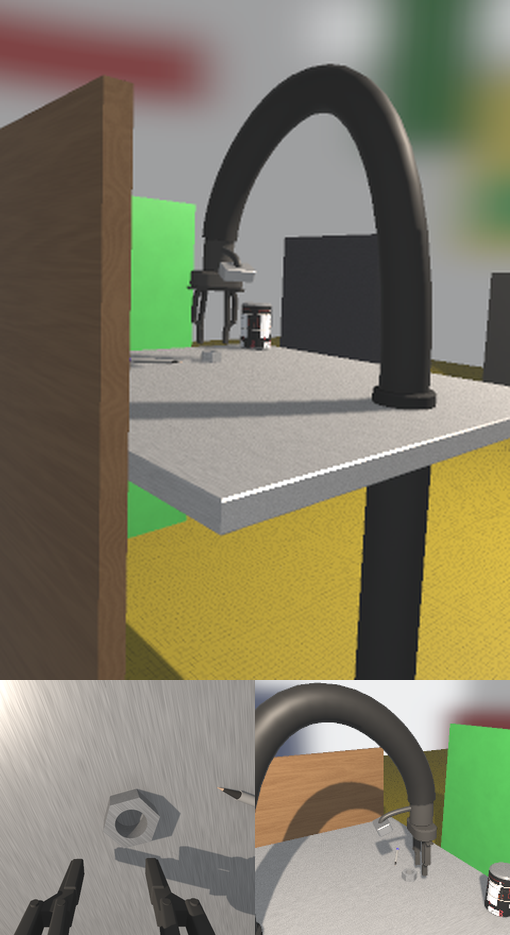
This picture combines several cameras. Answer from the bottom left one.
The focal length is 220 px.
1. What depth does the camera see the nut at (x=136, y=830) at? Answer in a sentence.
The z-distance from the camera to the nut at (x=136, y=830) is 18.0 centimeters.
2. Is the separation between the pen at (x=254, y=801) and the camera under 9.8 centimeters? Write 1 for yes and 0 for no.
0
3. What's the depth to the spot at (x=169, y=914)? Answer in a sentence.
The depth of the spot at (x=169, y=914) is 11.4 centimeters.
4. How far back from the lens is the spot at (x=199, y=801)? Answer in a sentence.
The estimated depth of the spot at (x=199, y=801) from the camera is 18.5 centimeters.
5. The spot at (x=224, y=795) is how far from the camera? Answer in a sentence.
From the lens, the spot at (x=224, y=795) is about 18.4 centimeters away.
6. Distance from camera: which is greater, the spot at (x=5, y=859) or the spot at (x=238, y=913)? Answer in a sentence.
Ranking the spot at (x=5, y=859) and the spot at (x=238, y=913) by depth, the farther comes out as the spot at (x=238, y=913).
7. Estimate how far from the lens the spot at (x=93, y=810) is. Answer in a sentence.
The spot at (x=93, y=810) lies at roughly 18.2 centimeters from the camera.
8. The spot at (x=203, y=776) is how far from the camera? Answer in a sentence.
In camera coordinates, the spot at (x=203, y=776) has a depth of 17.6 centimeters.
